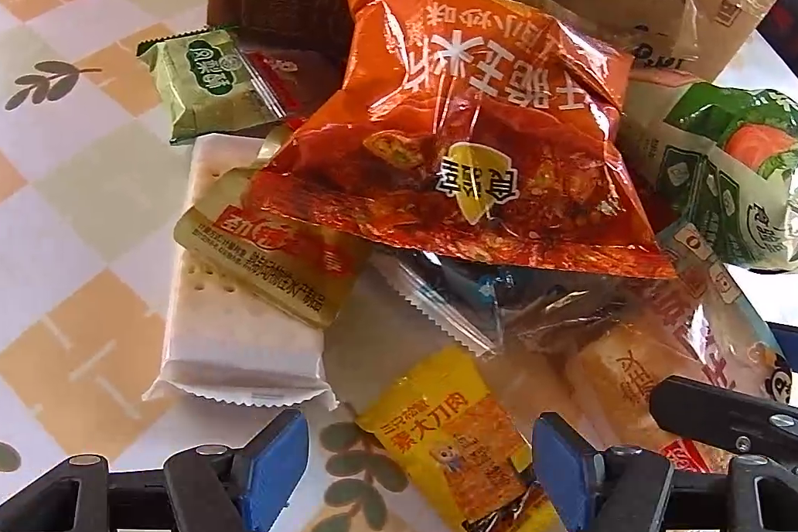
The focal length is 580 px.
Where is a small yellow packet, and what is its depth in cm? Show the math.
Location: (439, 421)
Opposite edges: (426, 496), (511, 420)
Size in pixels = √((511 - 426)² + (496 - 420)²) = 114 px
Actual size ≈ 3.7 cm
Distance = focal length × actual size / size in pixels = 580 × 3.7 / 114 = 18.8 cm
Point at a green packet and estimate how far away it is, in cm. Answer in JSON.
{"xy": [212, 90], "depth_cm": 21.7}
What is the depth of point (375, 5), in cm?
17.4
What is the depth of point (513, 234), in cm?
17.4
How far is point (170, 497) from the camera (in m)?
0.082
